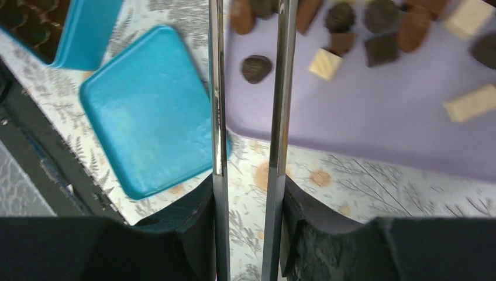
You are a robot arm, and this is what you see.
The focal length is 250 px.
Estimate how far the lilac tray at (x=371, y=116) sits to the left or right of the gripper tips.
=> Something like 12.2 cm to the right.
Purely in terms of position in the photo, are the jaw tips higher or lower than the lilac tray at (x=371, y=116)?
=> In the photo, the jaw tips appear lower than the lilac tray at (x=371, y=116).
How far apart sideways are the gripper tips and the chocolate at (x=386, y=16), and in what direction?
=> From here, 12.1 cm to the right.
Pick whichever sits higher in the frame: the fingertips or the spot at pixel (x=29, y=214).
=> The fingertips are higher in the frame.
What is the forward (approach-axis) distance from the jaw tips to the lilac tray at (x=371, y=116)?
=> 10.2 cm in the pointing direction.
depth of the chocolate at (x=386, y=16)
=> Close to 22.0 cm.
